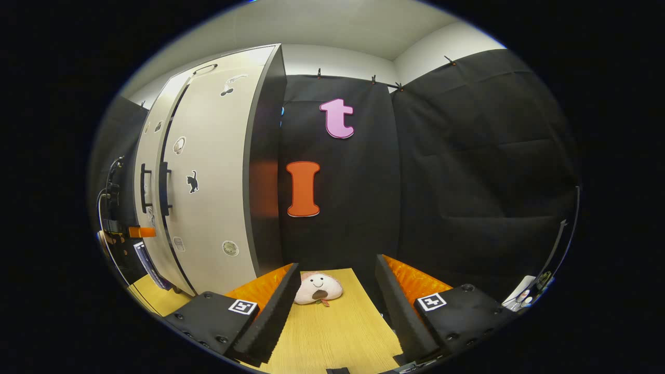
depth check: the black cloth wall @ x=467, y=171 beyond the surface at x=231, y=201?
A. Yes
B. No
A

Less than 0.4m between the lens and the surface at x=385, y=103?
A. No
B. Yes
A

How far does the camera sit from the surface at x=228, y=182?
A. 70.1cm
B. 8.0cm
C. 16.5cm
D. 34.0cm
D

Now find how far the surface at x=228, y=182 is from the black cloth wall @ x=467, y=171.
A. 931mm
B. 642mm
A

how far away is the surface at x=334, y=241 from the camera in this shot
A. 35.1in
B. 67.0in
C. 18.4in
A

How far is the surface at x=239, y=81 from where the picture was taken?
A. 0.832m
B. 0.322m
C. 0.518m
B

